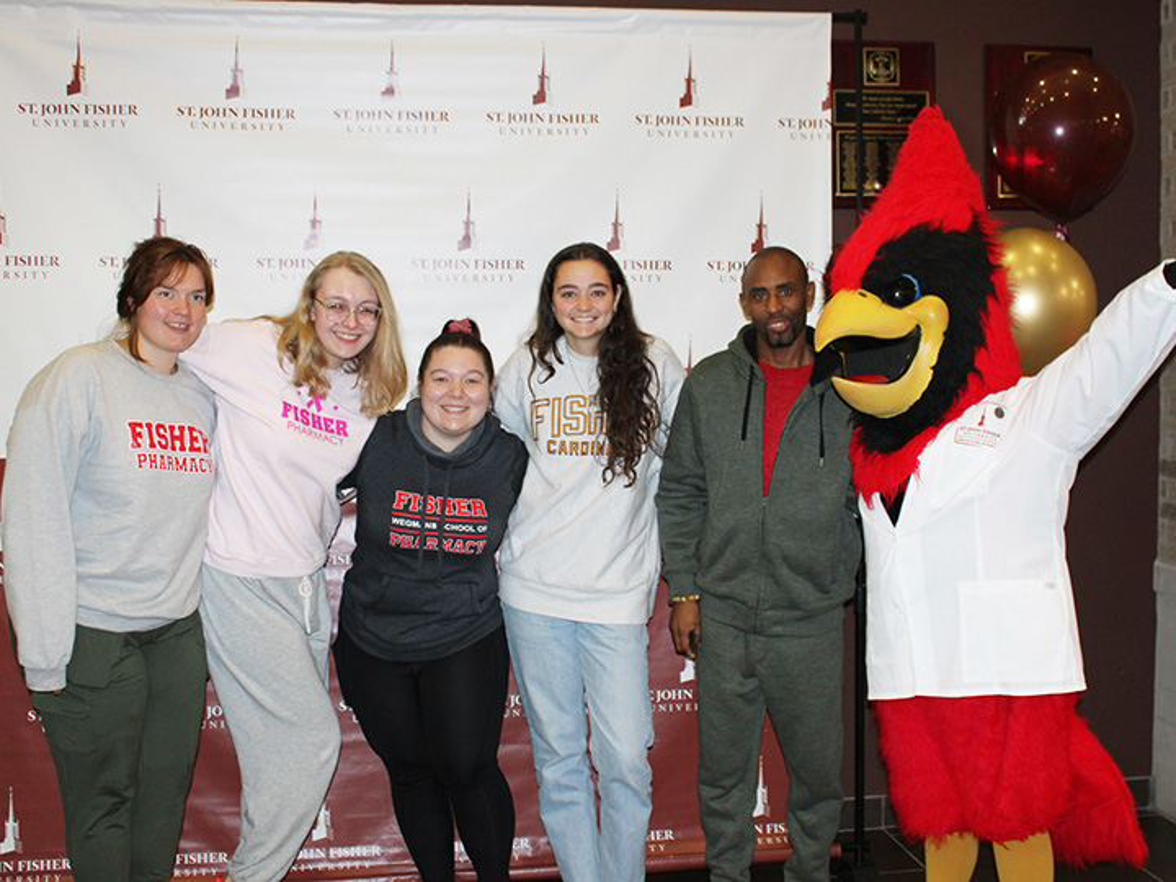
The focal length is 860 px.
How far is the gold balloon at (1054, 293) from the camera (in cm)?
202.1
